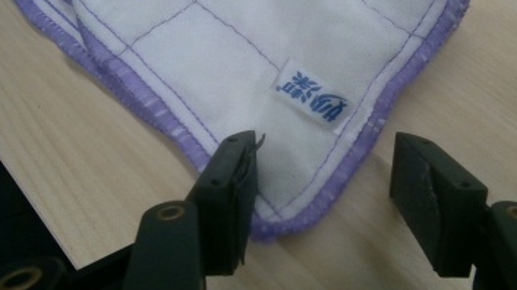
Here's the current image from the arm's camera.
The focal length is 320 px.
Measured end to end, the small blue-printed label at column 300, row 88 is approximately 27 mm.
